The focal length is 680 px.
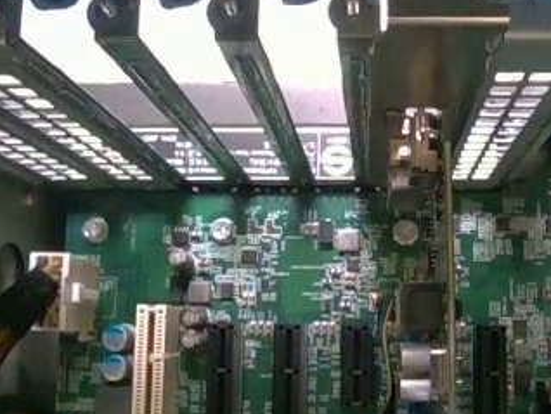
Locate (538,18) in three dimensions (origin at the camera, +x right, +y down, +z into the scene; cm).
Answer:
(4.3, -3.1, 11.0)

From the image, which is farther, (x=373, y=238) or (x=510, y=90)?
(x=373, y=238)

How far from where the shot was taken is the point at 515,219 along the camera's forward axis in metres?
0.211

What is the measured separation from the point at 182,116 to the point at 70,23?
41 millimetres

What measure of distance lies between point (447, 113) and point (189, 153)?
3.08 inches

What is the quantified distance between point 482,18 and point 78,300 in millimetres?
148

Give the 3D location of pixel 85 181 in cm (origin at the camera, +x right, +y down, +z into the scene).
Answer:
(-5.8, -0.8, 22.1)

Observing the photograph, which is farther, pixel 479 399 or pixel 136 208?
pixel 136 208

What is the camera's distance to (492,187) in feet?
0.697

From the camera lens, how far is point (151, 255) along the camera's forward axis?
226 mm

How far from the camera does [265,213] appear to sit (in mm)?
224

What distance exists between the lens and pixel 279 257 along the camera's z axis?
22.0cm

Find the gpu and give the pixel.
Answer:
(423, 361)

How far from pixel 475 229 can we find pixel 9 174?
142mm

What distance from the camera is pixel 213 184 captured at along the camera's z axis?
224 millimetres

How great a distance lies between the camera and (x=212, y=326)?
0.215 metres

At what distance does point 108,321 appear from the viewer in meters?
0.223

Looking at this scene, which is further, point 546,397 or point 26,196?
point 26,196
